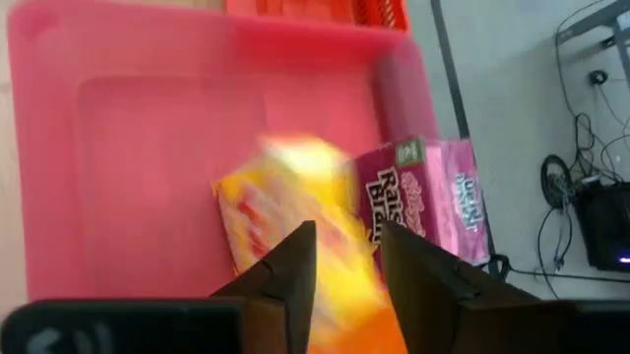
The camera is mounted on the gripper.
Of point (122, 172) and point (49, 88), the more distant from the viewpoint is point (122, 172).
The depth of point (289, 316) is 61 mm.
The real-world distance between point (455, 286) and point (289, 316) is approximately 33 mm.
